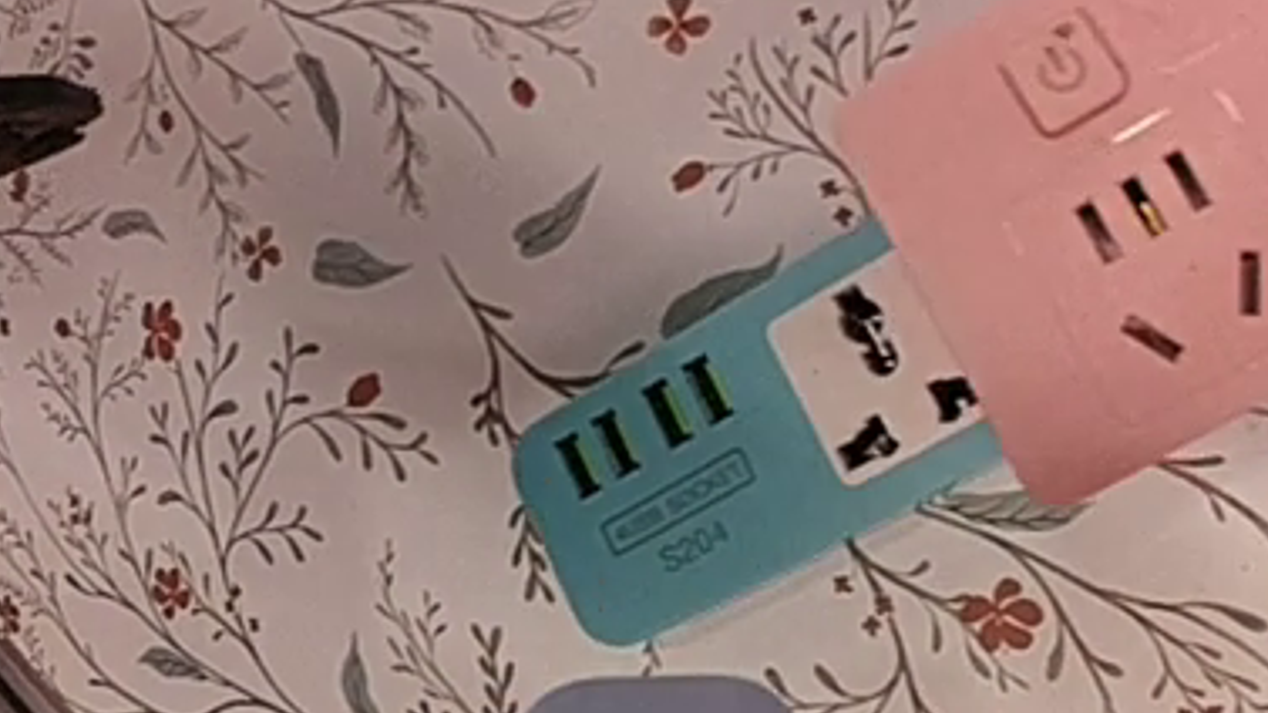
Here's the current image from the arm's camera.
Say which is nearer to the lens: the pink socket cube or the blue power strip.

pink socket cube

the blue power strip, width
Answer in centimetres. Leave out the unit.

4.9

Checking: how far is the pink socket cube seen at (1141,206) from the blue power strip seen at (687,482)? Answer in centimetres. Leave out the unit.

11.0

